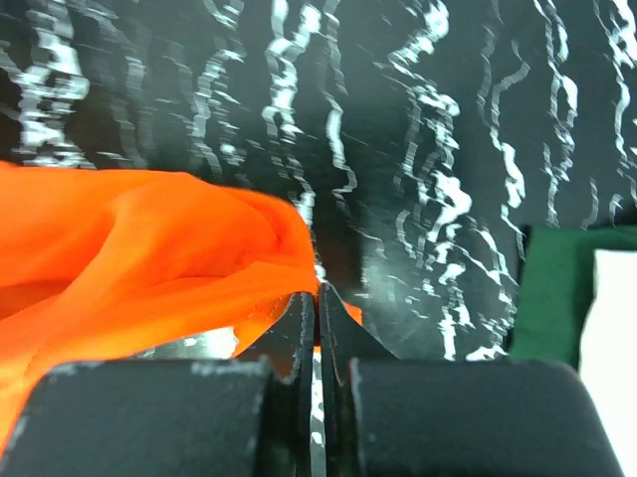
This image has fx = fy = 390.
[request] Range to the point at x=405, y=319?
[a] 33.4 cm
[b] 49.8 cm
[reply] a
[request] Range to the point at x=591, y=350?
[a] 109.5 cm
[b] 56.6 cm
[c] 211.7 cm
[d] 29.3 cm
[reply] d
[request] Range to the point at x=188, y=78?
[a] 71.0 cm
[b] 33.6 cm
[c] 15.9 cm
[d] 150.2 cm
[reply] b
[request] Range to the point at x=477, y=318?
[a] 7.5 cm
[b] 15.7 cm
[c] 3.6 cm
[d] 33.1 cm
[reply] d
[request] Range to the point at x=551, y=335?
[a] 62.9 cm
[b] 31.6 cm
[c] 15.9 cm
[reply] b
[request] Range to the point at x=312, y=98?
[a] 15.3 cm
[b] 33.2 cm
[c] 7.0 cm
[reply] b
